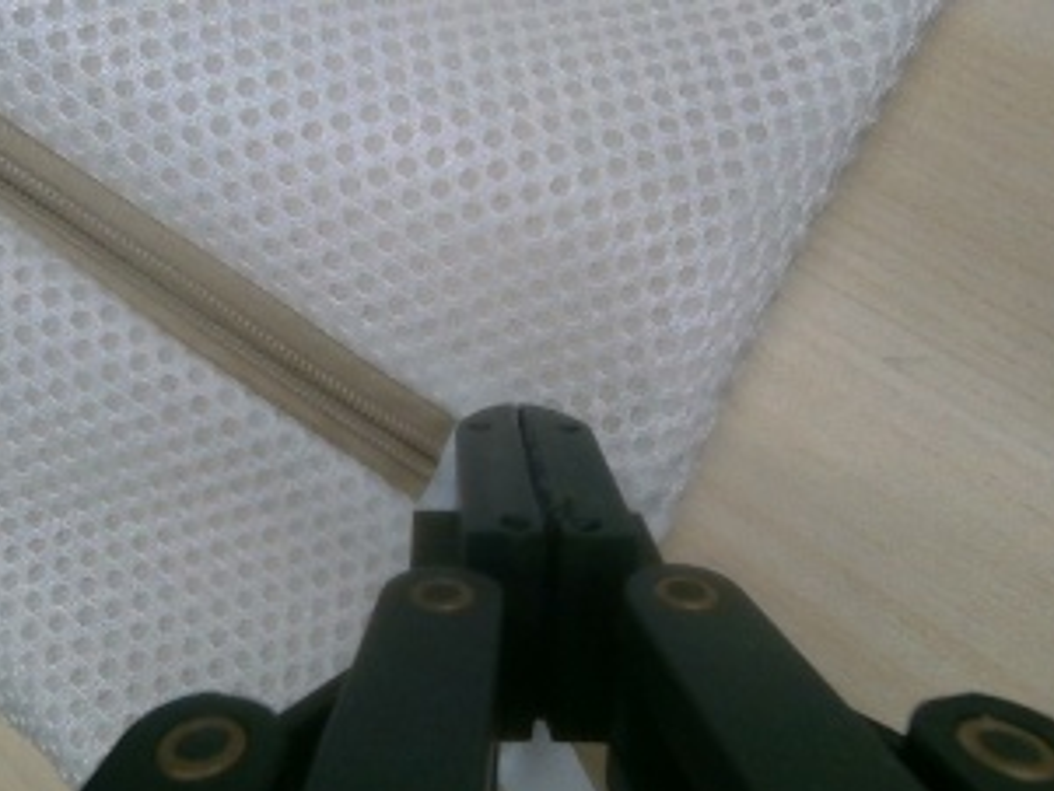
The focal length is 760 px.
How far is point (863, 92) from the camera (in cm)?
10.4
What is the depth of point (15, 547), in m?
0.117
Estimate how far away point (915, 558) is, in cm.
10.4
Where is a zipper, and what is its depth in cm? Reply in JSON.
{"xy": [176, 285], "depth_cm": 11.7}
